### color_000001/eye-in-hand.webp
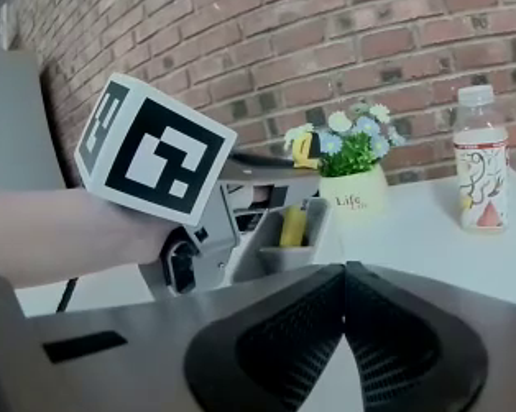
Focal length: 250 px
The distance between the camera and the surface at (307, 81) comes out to 459 millimeters.
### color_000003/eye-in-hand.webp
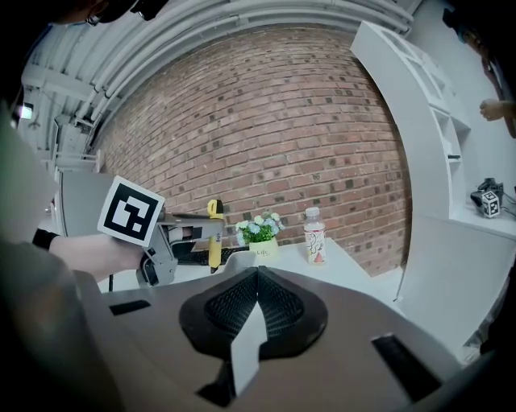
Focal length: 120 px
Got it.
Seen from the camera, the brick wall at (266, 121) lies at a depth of 535 millimeters.
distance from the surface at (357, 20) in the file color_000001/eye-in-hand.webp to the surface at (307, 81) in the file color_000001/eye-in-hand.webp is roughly 159 millimeters
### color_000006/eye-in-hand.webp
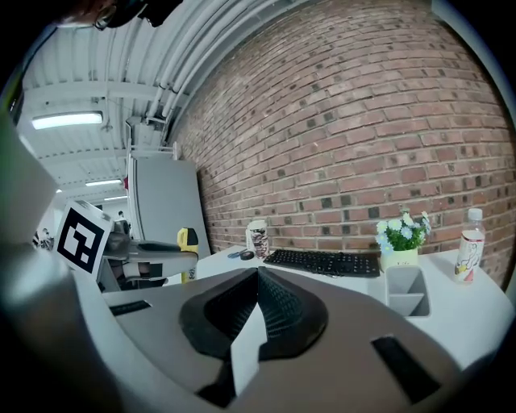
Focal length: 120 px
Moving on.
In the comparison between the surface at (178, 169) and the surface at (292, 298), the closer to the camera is the surface at (292, 298).
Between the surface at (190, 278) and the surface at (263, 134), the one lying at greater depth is the surface at (263, 134).
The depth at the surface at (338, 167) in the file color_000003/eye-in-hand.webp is 513 millimeters.
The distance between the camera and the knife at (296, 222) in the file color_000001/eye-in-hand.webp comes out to 279 millimeters.
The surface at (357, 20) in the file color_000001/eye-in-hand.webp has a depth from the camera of 356 millimeters.
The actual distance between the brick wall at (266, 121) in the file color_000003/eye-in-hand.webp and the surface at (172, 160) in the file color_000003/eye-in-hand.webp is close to 595 millimeters.
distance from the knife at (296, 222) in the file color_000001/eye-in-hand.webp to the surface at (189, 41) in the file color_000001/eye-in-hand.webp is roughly 542 millimeters
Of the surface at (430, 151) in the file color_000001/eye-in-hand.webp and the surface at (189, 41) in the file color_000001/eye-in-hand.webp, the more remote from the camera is the surface at (189, 41) in the file color_000001/eye-in-hand.webp.
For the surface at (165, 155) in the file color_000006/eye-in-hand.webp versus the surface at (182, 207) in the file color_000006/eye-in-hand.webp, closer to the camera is the surface at (182, 207) in the file color_000006/eye-in-hand.webp.
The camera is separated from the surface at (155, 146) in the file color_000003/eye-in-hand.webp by 646 millimeters.
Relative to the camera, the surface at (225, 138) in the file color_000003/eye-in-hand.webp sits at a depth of 575 millimeters.
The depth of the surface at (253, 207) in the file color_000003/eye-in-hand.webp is 597 millimeters.
